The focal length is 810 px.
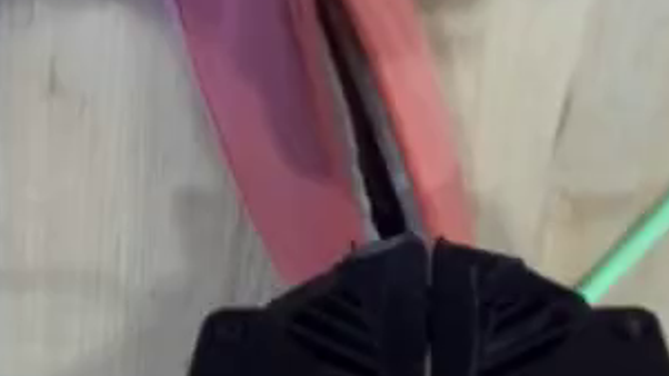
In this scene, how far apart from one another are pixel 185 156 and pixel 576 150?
171 mm

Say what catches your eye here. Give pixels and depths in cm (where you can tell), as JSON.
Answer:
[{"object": "green pen", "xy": [667, 205], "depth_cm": 36.8}, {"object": "bag", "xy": [258, 67]}]

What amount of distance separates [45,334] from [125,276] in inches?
1.67

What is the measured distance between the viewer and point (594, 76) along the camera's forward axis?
0.351 metres

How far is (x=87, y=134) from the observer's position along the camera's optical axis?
335 millimetres

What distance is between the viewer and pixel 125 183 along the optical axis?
343mm

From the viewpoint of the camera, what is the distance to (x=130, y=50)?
32.7 centimetres

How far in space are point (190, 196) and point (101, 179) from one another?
0.035 metres

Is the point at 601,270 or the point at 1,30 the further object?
the point at 601,270

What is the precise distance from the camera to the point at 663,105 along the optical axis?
359 mm

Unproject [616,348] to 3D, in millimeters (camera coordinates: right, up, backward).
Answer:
(50, -29, -141)

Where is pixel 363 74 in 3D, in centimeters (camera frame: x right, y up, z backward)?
(0.9, 3.4, -24.9)

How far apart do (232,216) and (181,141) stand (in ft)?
0.126

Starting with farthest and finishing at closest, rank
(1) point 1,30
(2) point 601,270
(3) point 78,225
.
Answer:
(2) point 601,270
(3) point 78,225
(1) point 1,30

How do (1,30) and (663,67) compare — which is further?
(663,67)

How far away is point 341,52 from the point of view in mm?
248

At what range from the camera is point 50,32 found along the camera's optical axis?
322 mm

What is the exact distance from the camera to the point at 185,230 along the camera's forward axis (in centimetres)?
35.1
